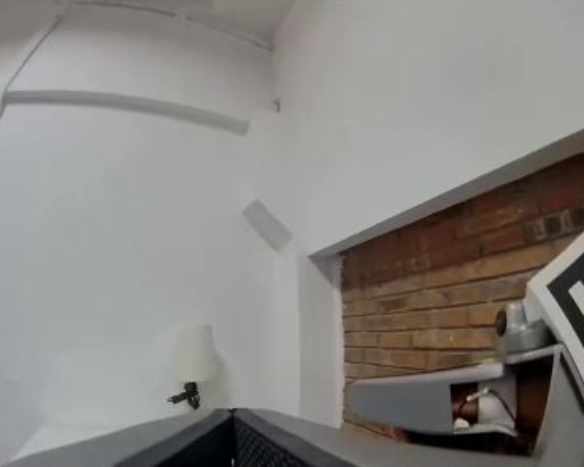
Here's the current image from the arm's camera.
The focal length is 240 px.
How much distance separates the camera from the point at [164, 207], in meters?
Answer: 0.923 meters
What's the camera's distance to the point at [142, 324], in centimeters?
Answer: 69.7 centimeters
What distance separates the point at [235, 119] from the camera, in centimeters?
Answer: 128.0 centimeters
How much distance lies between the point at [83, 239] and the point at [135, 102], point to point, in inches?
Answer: 30.6 inches
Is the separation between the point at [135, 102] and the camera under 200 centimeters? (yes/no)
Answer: yes
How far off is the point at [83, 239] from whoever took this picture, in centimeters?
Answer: 69.1 centimeters
